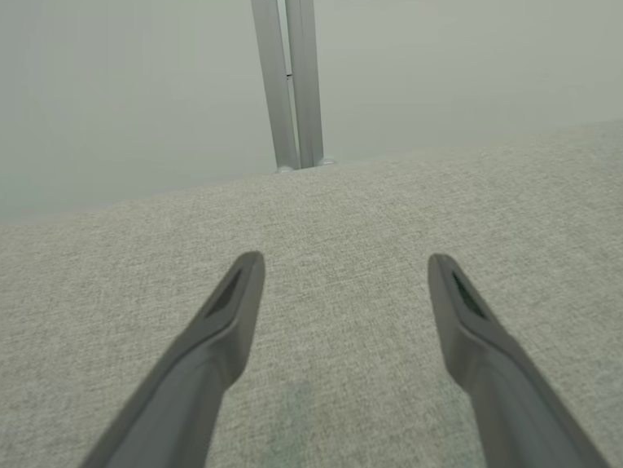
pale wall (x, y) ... x=57, y=63
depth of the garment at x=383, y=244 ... no garment visible
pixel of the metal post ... x=299, y=63
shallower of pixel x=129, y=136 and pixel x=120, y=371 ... pixel x=120, y=371
